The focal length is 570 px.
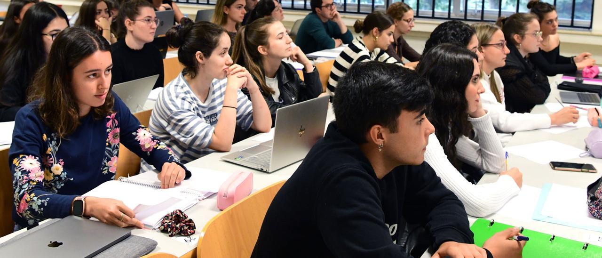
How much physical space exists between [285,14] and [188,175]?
18.1 feet

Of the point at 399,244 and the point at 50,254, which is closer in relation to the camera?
the point at 50,254

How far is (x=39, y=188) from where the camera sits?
5.56 feet

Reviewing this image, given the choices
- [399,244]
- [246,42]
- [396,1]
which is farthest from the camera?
[396,1]

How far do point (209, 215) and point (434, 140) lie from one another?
74 centimetres

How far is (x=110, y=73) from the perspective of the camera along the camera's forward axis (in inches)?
75.0

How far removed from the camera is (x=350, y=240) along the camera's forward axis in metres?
1.17

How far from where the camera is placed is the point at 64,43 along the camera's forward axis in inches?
70.3

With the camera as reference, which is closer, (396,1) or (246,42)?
(246,42)

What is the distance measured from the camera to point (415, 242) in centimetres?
163

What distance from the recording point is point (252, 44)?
3.13m

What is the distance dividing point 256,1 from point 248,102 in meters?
4.10

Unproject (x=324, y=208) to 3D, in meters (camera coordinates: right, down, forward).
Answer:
(0.05, 0.17, 1.20)

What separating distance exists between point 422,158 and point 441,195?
28 centimetres

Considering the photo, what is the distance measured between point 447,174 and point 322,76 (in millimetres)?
2282

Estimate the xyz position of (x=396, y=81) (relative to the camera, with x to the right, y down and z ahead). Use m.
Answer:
(0.21, -0.11, 1.28)

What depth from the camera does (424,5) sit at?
673 cm

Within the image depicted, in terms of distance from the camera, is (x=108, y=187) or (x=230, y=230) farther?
(x=108, y=187)

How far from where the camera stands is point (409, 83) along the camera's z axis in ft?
4.22

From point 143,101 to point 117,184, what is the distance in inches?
41.6

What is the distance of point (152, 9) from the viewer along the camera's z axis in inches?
151

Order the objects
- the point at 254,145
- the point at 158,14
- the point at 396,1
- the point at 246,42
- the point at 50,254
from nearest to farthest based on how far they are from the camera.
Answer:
1. the point at 50,254
2. the point at 254,145
3. the point at 246,42
4. the point at 158,14
5. the point at 396,1

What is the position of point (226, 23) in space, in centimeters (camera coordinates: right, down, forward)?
(-65, -92, 497)
